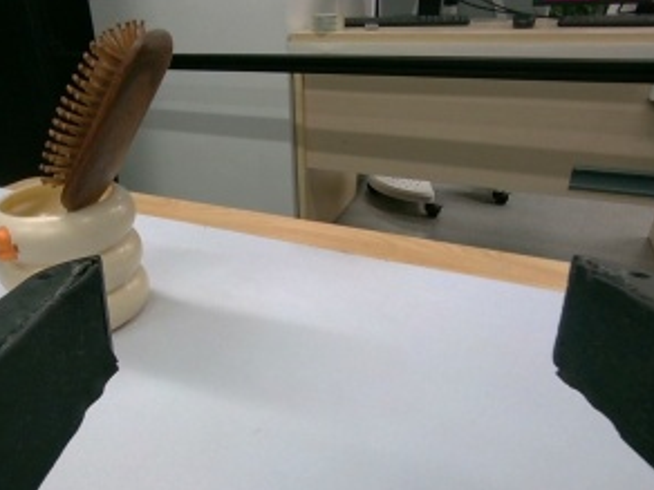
Between the surface at (381, 285) and the surface at (251, 99), the more distant from the lens is the surface at (251, 99).
distance from the surface at (424, 139) to the surface at (381, 285) is roughly 1.12 m
In the real scene, the surface at (251, 99) and the surface at (34, 195) are separated by 1.27 m, point to point.
Looking through the camera, the surface at (630, 240) is about 1.84 m away.
For the surface at (305, 43) versus the surface at (34, 195), closer to the camera is the surface at (34, 195).
